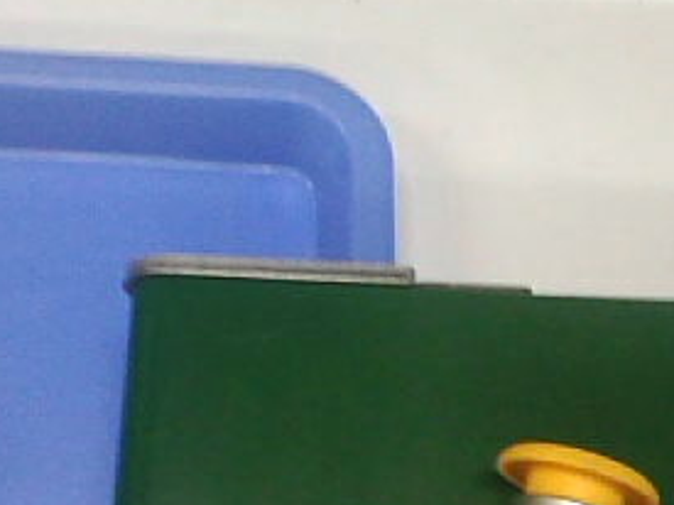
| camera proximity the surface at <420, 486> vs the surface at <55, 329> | the surface at <420, 486> |
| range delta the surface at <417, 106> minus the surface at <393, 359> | 117 millimetres |
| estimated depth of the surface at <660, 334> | 336 millimetres |
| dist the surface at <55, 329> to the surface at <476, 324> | 141 millimetres |
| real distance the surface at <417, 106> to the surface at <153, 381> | 171 millimetres |
